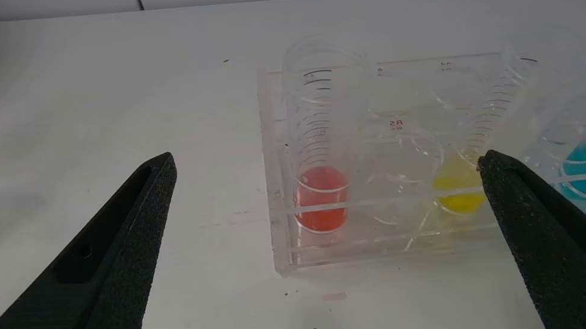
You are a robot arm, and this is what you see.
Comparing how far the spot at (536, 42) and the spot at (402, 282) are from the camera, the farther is the spot at (536, 42).
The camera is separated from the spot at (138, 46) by thirty-three centimetres.
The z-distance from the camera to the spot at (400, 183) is twenty-five centimetres.
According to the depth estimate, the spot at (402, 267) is twenty-two centimetres from the camera.
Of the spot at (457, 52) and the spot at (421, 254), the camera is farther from the spot at (457, 52).
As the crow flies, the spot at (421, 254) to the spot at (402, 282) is two centimetres.
